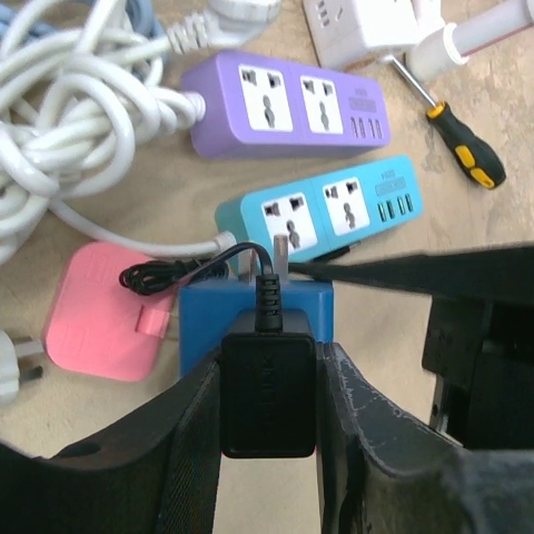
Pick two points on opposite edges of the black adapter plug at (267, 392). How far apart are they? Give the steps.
True span ≈ 3.4 cm
Opposite edges: (267, 333), (267, 456)
Apparent span = 456 − 333 = 123 px
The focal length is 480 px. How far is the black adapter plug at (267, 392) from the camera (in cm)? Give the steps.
Depth = focal length × true span ÷ apparent span = 480 × 3.4 ÷ 123 = 13.3 cm
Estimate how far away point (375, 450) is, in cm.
7.9
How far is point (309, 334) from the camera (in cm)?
13.9
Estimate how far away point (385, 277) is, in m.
0.202
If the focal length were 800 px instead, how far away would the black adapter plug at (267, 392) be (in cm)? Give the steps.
Depth = focal length × true span ÷ apparent span = 800 × 3.4 ÷ 123 = 22.1 cm
